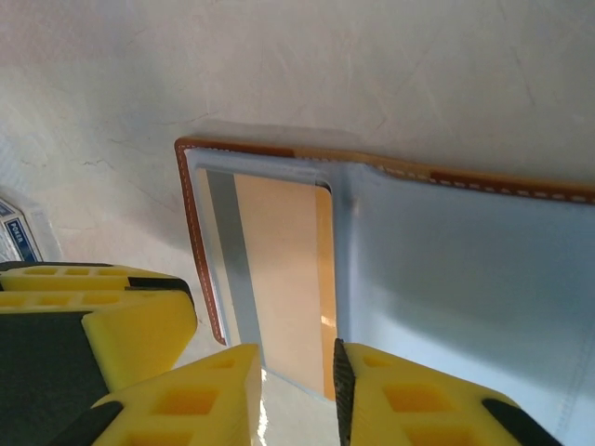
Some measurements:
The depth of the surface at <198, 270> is 0.17 m.
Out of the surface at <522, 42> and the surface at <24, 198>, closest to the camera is the surface at <522, 42>.
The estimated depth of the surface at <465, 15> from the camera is 0.07 m.
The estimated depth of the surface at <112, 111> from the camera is 0.17 m.
